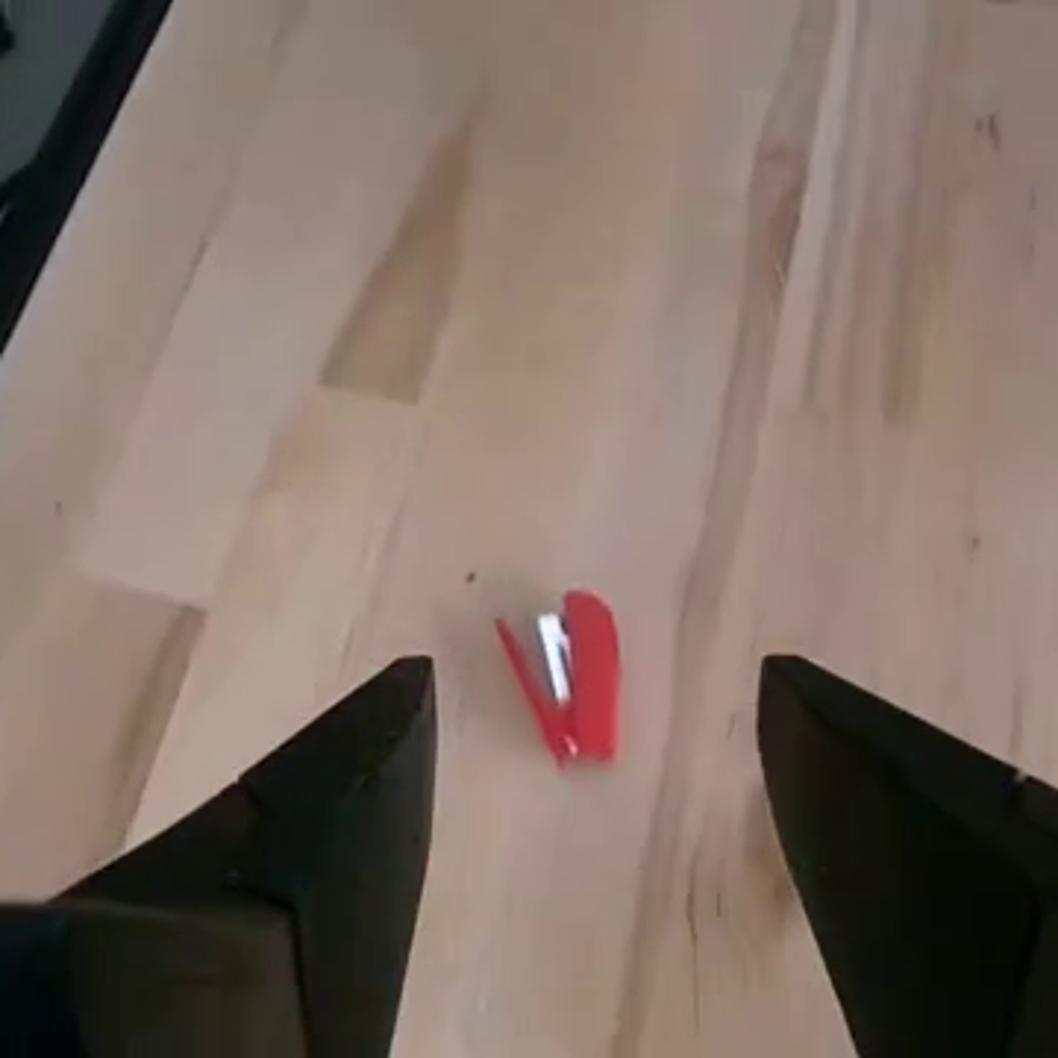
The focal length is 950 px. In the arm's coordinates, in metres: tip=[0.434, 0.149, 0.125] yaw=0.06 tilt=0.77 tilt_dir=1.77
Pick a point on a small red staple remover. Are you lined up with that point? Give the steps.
Small red staple remover: at (577, 695)
Going straight down, the gripper lands at: (631, 816)
Offset right in the image ~ -0.011 m
Offset up in the image ~ 0.027 m
Image right, in the arm's axes = (cos(yaw), sin(yaw)) = (cos(0.06), sin(0.06)) = (0.998, 0.060)
Image up, in the arm's axes = (-sin(yaw), cos(yaw)) = (-0.060, 0.998)
Move = offset right * image right + offset up * image up = -0.011 * (0.998, 0.060) + 0.027 * (-0.060, 0.998) = (-0.013, 0.026) m
Goal = tip + move = (0.434, 0.149) + (-0.013, 0.026) = (0.421, 0.175) m
Distance to move = sqrt((-0.013)**2 + 0.026**2) = 0.029 m
Lined up (within 0.02 m)? 0.029 >= 0.02, so no
